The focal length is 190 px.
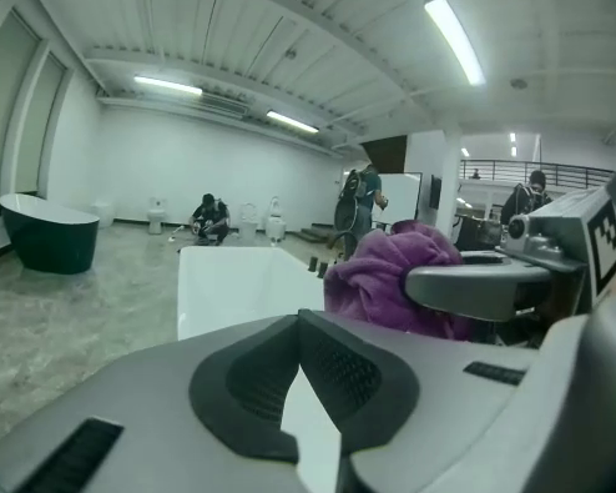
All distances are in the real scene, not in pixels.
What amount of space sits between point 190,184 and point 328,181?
151.39 inches

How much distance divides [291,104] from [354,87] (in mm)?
1155

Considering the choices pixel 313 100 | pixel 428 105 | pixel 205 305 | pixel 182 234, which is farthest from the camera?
pixel 182 234

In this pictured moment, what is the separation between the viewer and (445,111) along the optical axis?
7.486 feet

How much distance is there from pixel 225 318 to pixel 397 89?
3171 millimetres

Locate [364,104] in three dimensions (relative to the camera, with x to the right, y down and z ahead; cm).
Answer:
(104.4, -247.1, 271.2)

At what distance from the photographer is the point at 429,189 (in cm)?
378.2

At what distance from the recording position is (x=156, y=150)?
114.95 inches

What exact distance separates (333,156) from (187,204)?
4.225 metres

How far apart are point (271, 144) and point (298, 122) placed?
1317mm

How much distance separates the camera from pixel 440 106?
7.194ft

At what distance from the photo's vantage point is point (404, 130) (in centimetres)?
300.9

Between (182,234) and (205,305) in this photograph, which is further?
(182,234)

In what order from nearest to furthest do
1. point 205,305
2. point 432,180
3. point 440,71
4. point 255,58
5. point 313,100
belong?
point 205,305 → point 440,71 → point 255,58 → point 313,100 → point 432,180

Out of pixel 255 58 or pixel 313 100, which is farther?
pixel 313 100

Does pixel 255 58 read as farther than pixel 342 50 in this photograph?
Yes

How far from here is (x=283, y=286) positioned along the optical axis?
125.9cm

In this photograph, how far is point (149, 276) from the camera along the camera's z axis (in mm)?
1599

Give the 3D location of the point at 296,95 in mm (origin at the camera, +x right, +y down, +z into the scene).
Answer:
(-182, -2683, 2730)

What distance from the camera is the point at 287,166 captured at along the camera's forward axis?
4.677 metres

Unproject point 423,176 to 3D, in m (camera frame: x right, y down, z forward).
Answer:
(2.503, -1.438, 3.550)

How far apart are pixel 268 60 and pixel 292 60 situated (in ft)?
1.124

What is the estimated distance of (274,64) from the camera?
190.6 centimetres
